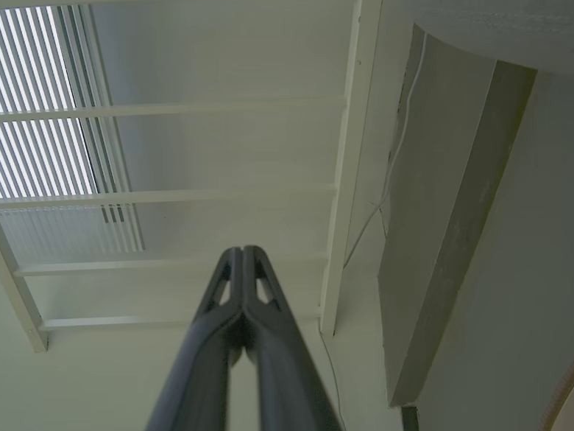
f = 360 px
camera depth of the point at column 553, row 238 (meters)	0.61
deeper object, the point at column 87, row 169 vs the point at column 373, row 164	point at column 373, row 164
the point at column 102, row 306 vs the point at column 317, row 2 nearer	point at column 317, row 2
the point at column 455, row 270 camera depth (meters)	0.81
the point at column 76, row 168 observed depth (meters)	0.82
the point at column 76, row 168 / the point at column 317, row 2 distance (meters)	0.70
